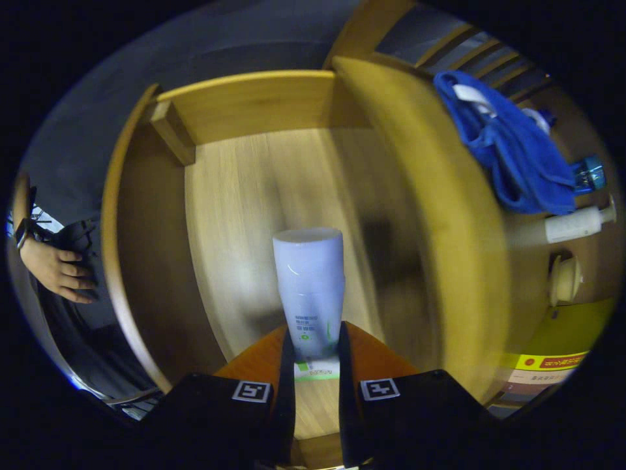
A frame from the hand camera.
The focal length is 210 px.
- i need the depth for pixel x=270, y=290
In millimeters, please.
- Pixel x=270, y=290 is at a depth of 267mm.
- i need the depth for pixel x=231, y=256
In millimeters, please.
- Pixel x=231, y=256 is at a depth of 268mm.
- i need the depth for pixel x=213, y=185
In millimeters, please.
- Pixel x=213, y=185 is at a depth of 279mm.
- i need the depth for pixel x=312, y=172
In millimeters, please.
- Pixel x=312, y=172 is at a depth of 293mm.
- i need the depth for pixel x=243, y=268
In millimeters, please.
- Pixel x=243, y=268 is at a depth of 267mm.
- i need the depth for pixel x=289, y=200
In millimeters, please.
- Pixel x=289, y=200 is at a depth of 285mm.
